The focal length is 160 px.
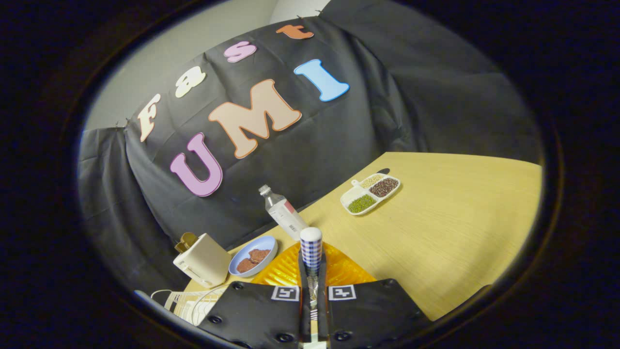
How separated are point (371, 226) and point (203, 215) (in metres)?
0.846

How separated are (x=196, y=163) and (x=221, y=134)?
0.223m

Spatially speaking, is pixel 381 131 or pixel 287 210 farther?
pixel 381 131

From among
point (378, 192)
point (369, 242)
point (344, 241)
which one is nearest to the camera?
point (369, 242)

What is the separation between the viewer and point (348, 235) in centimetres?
31.9

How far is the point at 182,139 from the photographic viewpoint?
1.962 feet

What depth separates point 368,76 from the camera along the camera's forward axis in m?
0.610

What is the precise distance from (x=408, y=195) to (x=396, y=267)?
19.7cm

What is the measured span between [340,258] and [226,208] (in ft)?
2.580

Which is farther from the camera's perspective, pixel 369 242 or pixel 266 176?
pixel 266 176

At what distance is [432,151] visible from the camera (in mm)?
693

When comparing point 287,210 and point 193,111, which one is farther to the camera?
point 193,111

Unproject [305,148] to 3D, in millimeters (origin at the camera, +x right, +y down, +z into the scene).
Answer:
(-41, -172, 712)

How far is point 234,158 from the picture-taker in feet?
2.232

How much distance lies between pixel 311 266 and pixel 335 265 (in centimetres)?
1.7

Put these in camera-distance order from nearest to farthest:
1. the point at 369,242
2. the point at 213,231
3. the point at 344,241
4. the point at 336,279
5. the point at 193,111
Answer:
the point at 336,279 < the point at 369,242 < the point at 344,241 < the point at 193,111 < the point at 213,231

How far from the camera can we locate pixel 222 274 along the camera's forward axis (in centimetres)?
36.7

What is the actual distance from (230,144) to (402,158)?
735 millimetres

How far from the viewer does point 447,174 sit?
27.0 centimetres

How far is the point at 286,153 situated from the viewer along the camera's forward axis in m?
0.711

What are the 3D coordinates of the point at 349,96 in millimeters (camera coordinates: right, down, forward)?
(170, -461, 644)

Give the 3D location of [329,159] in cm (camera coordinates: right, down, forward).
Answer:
(6.8, -11.5, 72.3)

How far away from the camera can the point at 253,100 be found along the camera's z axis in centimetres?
62.8
